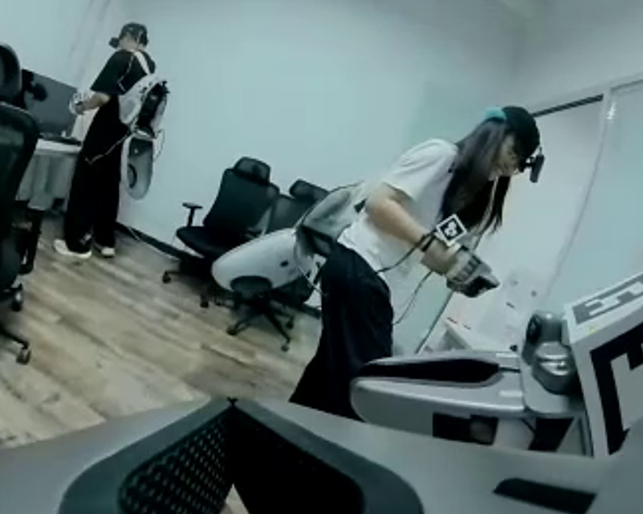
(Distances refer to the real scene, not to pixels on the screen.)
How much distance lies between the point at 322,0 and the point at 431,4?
101.8 cm

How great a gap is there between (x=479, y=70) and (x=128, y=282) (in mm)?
3505

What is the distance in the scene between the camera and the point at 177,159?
2.426 metres

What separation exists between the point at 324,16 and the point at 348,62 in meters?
0.481

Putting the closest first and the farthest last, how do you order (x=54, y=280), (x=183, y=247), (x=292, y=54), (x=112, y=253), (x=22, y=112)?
(x=22, y=112) → (x=54, y=280) → (x=112, y=253) → (x=292, y=54) → (x=183, y=247)

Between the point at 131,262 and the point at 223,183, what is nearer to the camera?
the point at 131,262

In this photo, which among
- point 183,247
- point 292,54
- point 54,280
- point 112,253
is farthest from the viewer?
point 183,247

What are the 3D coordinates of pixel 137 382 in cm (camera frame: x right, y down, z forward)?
(-80.1, 58.5, 112.2)

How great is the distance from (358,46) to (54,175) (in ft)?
10.240

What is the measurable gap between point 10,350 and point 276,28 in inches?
118.16

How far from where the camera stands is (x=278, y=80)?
2.353m

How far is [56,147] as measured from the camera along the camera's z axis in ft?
4.938

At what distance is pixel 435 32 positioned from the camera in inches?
93.83

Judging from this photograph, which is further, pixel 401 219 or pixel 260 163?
pixel 260 163

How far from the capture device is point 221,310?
2171 mm

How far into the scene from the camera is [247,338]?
198.2 centimetres

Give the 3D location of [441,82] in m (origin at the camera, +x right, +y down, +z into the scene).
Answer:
(1.130, -1.518, 2.479)

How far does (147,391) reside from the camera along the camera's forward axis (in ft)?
3.643

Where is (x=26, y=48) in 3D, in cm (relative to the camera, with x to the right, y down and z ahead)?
(-211.0, -165.0, 126.0)

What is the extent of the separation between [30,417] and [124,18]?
336.5cm

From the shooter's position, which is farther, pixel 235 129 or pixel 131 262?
pixel 235 129

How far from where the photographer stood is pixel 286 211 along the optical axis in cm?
247.0

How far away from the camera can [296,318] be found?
269.2cm
